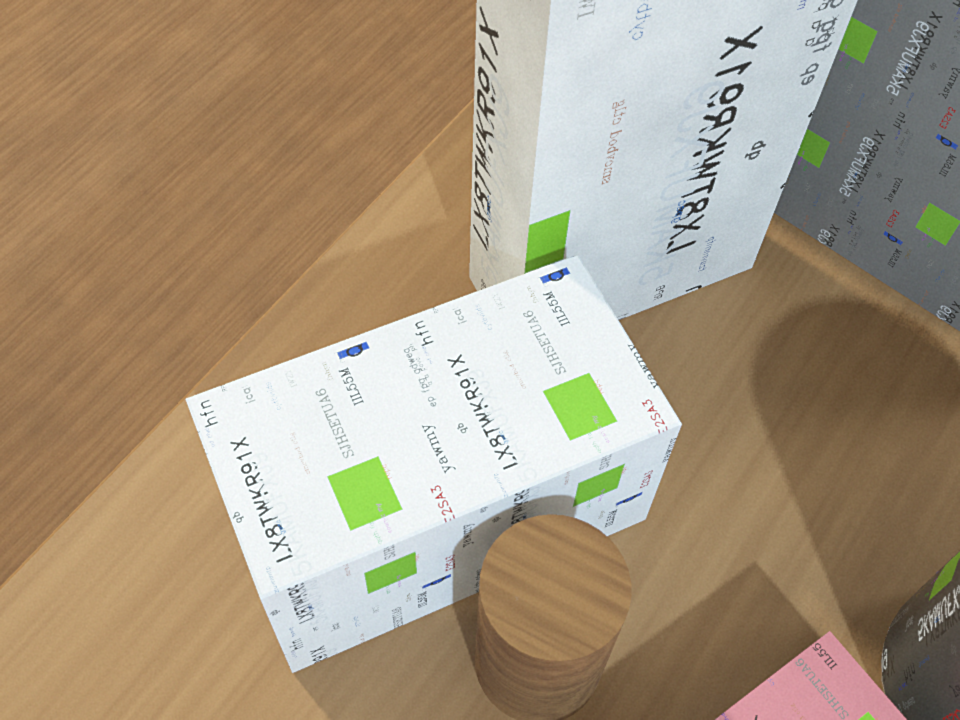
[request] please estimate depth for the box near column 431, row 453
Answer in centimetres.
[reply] 31.8
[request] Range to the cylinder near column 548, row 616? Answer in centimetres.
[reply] 29.8
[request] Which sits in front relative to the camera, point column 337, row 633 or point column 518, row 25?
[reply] point column 518, row 25
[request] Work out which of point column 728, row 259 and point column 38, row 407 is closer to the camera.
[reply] point column 728, row 259
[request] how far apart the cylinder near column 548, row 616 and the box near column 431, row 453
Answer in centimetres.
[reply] 5.5
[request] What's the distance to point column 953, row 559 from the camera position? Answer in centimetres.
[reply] 32.7
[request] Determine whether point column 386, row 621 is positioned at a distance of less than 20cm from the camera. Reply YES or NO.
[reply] NO.
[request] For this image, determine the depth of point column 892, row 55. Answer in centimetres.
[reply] 36.5
